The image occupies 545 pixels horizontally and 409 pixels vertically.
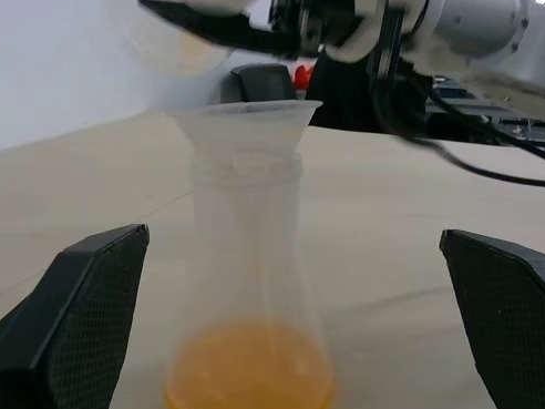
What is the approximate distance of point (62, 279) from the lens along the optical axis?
0.07 metres

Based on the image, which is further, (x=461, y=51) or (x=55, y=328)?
(x=461, y=51)

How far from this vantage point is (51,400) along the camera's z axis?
5.7 cm

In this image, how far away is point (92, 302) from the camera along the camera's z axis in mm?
68

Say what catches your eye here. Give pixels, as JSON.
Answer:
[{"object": "orange liquid", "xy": [250, 389]}, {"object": "clear funnel", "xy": [250, 123]}]

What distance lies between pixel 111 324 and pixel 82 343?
0.01 m

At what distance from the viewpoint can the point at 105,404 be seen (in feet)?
0.24

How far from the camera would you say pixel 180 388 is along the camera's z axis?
8.55 inches

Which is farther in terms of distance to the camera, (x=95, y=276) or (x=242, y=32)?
(x=242, y=32)

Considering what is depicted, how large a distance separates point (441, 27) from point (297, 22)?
7.5 centimetres

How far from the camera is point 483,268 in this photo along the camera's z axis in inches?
3.33

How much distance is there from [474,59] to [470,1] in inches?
1.31

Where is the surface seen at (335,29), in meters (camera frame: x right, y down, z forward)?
(0.031, -0.086, 0.216)

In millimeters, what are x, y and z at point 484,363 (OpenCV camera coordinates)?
(40, 30, 83)

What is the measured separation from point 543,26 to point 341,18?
12.0cm

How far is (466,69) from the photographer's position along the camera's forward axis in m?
0.25

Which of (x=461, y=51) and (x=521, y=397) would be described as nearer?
(x=521, y=397)

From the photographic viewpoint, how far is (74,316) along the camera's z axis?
6.2cm
